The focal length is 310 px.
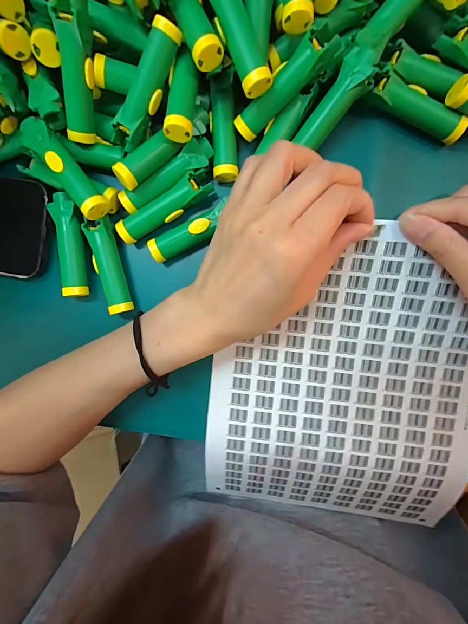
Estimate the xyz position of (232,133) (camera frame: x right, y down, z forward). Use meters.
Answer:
(-0.001, -0.134, 0.231)

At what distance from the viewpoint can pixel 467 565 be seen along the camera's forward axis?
0.268 metres

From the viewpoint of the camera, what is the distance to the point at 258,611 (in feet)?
0.609

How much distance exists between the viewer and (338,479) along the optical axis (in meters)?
0.254

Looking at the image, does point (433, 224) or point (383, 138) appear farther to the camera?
point (383, 138)

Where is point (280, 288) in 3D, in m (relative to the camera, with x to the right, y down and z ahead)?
(0.026, -0.013, 0.171)

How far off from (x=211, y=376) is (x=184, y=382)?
22 mm

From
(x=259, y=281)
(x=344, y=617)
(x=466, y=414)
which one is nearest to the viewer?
(x=259, y=281)

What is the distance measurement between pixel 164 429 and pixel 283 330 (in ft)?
0.432

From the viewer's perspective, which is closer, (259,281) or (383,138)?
(259,281)

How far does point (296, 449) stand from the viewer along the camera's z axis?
24.8 centimetres

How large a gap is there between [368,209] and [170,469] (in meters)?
0.322

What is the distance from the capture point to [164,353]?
19.9cm

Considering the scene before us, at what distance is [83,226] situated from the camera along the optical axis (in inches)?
9.13

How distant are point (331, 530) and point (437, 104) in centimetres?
35.0

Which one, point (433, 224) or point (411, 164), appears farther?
point (411, 164)

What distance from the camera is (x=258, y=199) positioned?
0.564 ft

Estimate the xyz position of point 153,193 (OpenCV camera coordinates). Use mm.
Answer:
(-62, -91, 236)

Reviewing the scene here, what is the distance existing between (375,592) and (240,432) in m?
0.130

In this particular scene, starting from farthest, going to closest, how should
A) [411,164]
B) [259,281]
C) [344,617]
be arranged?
[411,164]
[344,617]
[259,281]

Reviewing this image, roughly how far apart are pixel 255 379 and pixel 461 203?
0.593 feet

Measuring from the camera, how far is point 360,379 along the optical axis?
0.787ft

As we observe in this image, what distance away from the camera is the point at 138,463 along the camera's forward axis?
1.070ft
